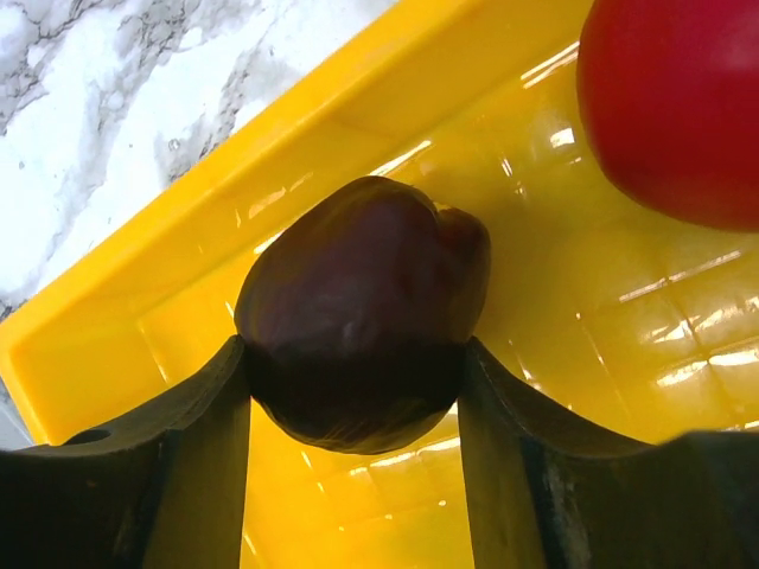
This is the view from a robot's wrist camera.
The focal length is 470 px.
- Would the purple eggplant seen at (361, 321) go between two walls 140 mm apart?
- yes
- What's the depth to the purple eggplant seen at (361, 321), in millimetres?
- 110 mm.
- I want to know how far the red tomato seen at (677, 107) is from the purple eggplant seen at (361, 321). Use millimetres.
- My estimate is 76 mm.
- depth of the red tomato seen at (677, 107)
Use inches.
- The red tomato seen at (677, 107) sits about 3.3 in away.
